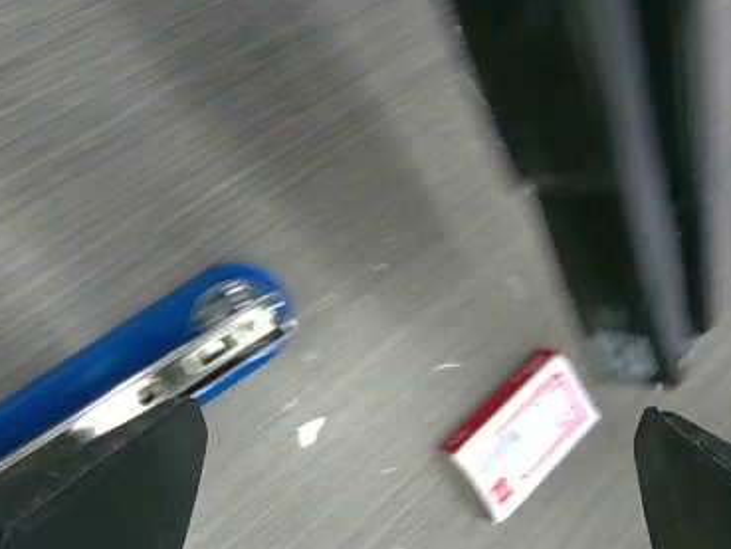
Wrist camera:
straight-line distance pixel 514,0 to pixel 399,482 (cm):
21.4
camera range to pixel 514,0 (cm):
13.1
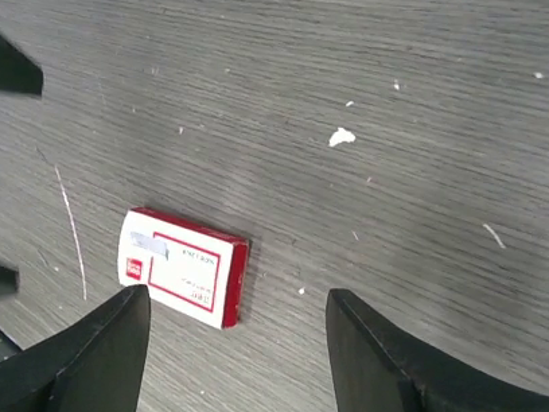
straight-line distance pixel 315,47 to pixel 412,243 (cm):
8.3
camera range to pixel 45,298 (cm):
31.7
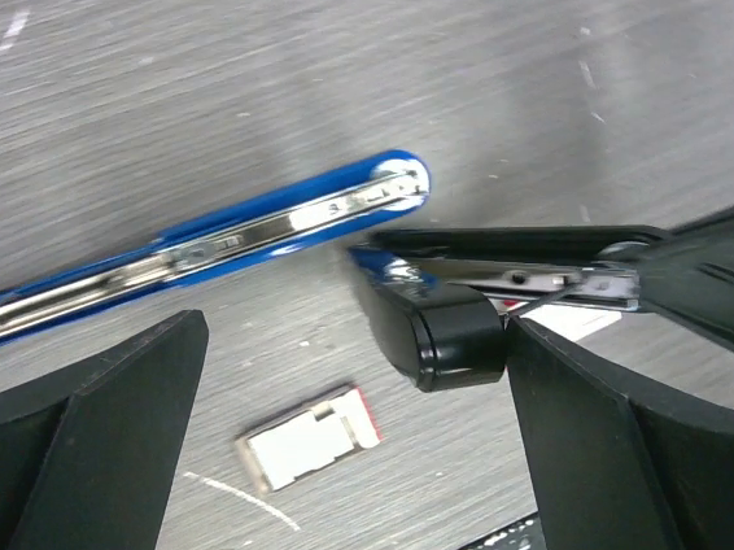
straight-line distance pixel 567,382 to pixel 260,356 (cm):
21.4
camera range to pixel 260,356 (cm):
29.0
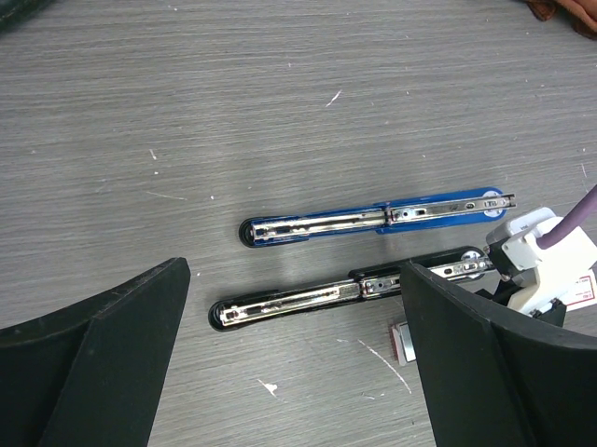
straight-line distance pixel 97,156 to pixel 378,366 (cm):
33.5
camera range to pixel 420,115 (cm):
39.2
